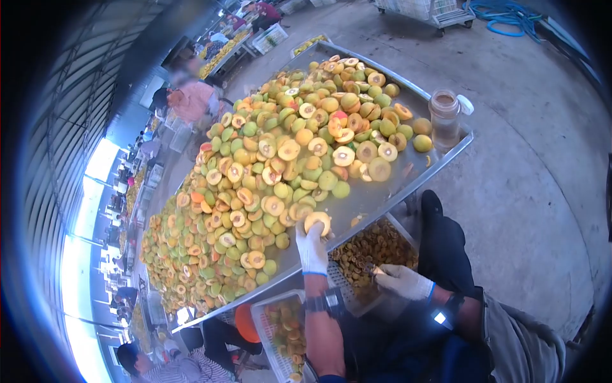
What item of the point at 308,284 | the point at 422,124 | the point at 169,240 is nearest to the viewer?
the point at 308,284

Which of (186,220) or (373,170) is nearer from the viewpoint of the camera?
(373,170)

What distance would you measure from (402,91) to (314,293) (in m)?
0.737

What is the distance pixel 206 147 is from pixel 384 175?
2.158 ft

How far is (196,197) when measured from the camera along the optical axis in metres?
0.677

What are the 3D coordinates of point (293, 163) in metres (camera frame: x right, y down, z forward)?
(-0.101, -0.110, 0.635)

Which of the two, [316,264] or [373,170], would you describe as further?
[373,170]

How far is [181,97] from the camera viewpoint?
3.768 ft

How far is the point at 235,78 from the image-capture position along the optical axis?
2.760 meters

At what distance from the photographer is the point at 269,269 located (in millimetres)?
671

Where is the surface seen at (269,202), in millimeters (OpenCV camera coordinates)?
(-190, 17, 662)

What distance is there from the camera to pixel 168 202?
1.280m

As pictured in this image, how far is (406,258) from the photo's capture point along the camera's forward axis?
2.504 ft

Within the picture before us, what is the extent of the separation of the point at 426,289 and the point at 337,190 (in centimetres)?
40.0

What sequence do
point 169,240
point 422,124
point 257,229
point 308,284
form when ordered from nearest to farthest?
point 308,284
point 422,124
point 257,229
point 169,240

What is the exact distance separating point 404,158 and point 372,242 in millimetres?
453

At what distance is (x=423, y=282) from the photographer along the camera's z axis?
0.368m

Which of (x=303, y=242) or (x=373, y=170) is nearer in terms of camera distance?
(x=303, y=242)

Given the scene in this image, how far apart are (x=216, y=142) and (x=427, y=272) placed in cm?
81.5

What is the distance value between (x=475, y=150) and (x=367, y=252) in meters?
0.809

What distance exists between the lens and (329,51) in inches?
37.93

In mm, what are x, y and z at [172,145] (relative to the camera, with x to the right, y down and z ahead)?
(-3202, -1098, 3136)

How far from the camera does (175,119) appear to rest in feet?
9.492
